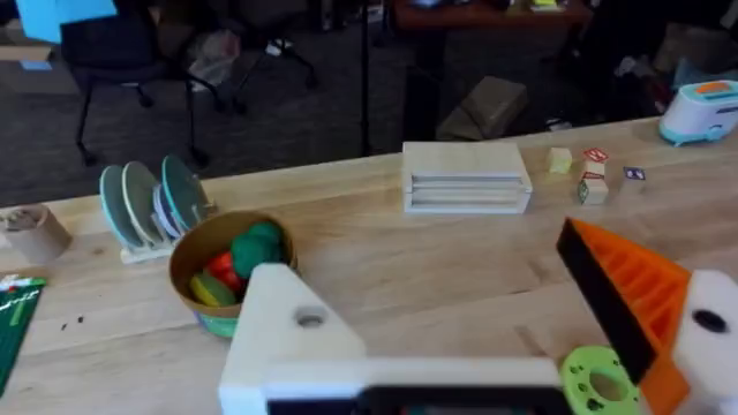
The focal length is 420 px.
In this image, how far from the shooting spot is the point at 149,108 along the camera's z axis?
2438mm

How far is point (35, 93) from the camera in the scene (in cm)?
256.5

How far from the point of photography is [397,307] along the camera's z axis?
1.744 ft

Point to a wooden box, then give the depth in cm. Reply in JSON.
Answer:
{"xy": [466, 179], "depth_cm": 64.0}

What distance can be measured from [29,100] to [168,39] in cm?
121.9

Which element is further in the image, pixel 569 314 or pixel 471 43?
pixel 471 43

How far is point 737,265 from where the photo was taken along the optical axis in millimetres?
575

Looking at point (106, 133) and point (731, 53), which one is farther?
point (106, 133)

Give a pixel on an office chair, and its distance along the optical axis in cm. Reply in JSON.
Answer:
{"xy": [127, 52], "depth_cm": 176.2}

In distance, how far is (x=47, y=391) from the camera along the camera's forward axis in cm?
46.2

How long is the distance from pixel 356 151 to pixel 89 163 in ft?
4.46

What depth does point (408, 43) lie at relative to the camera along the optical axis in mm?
2842

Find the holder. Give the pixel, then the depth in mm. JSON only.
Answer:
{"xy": [145, 248], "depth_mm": 582}

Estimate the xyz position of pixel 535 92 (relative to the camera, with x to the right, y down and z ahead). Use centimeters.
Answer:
(103.6, -72.5, 256.1)

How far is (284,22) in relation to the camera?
7.564 ft

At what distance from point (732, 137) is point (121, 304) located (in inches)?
41.46

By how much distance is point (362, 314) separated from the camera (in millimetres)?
525

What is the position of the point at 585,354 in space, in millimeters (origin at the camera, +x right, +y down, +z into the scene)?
(244, 159, 466)

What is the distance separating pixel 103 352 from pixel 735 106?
1011 mm

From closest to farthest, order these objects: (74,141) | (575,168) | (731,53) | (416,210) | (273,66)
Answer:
(416,210), (575,168), (731,53), (74,141), (273,66)

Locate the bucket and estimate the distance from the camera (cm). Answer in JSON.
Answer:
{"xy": [225, 271], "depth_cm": 49.7}
